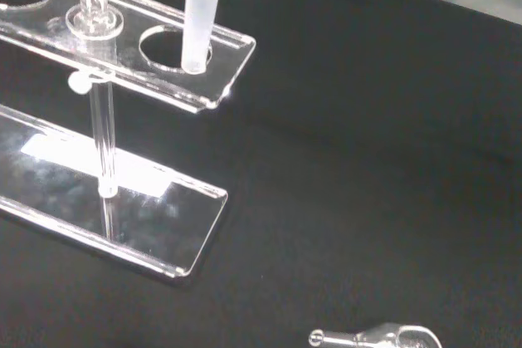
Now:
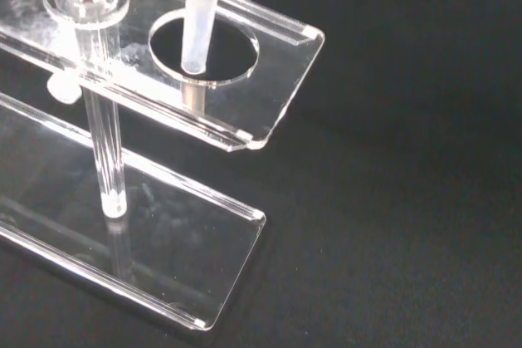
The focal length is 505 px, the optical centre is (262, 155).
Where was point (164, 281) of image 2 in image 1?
[150, 242]
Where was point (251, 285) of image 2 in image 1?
[218, 244]
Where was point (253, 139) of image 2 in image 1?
[210, 101]
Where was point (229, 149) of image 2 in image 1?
[195, 110]
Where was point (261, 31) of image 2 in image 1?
[214, 39]
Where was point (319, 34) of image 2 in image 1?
[252, 41]
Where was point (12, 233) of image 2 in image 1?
[27, 212]
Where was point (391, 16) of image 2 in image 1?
[325, 43]
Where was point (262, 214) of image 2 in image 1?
[225, 192]
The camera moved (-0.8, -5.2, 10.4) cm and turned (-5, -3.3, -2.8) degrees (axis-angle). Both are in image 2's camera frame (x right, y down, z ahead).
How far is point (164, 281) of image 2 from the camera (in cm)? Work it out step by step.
Same point in image 1: (150, 242)
Lens distortion: small
Corrected for the turn = (150, 242) rotated by (5, 3.3, 2.8) degrees = (178, 192)
Parallax in y = 192 − 281 = -89 px
Pixels from centre = 192 − 155 = 37 px
Depth = (focal length × move down − pixels from centre × move ahead) / parallax = (505 × (-5.2) − 37 × 10.4) / (-89) = (-2626 − 384.8) / (-89) = -3010.8 / (-89) = 33.8 cm
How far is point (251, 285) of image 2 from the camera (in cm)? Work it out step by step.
Same point in image 1: (218, 244)
Lens distortion: small
Corrected for the turn = (218, 244) rotated by (5, 3.3, 2.8) degrees = (244, 197)
Parallax in y = 197 − 285 = -88 px
Pixels from centre = 197 − 155 = 42 px
Depth = (focal length × move down − pixels from centre × move ahead) / parallax = (505 × (-5.2) − 42 × 10.4) / (-88) = (-2626 − 436.8) / (-88) = -3062.8 / (-88) = 34.8 cm
